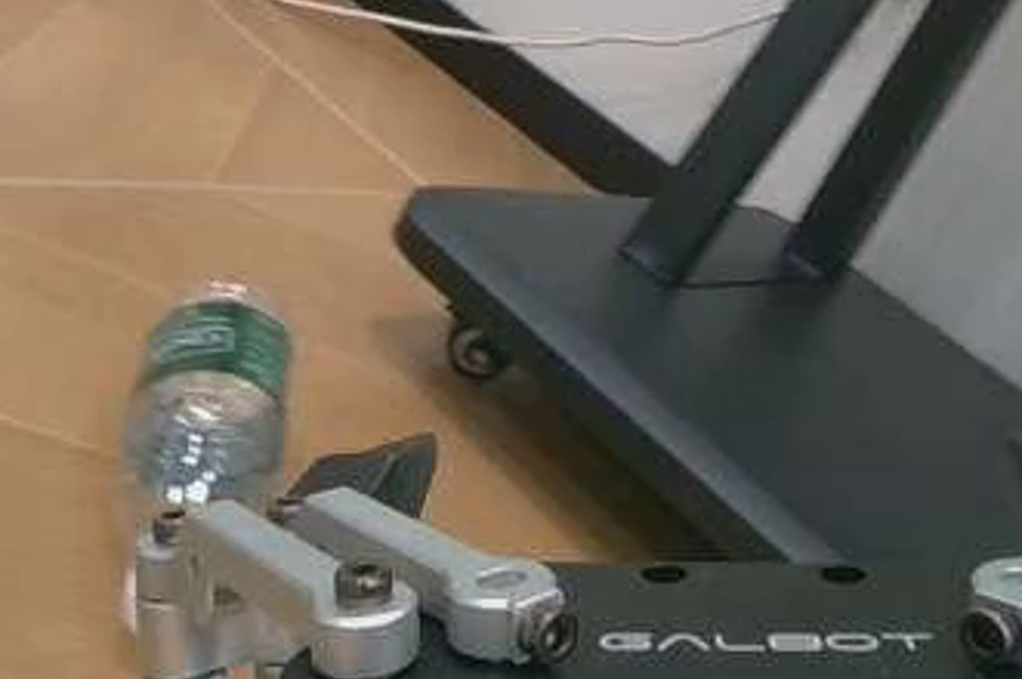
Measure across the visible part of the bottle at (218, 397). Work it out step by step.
Real span ≈ 5.6 cm
Endpoints: (133, 390), (287, 403)
Apparent span = √((287 - 133)² + (403 - 390)²) = 155 px
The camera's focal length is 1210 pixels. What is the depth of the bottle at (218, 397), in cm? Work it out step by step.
Depth = focal length × real span / apparent span = 1210 × 5.6 / 155 = 43.7 cm
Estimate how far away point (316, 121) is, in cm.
91.2
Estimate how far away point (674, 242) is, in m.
0.69
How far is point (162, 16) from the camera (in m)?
0.94
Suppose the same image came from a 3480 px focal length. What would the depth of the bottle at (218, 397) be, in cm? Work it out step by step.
Depth = focal length × real span / apparent span = 3480 × 5.6 / 155 = 125.7 cm
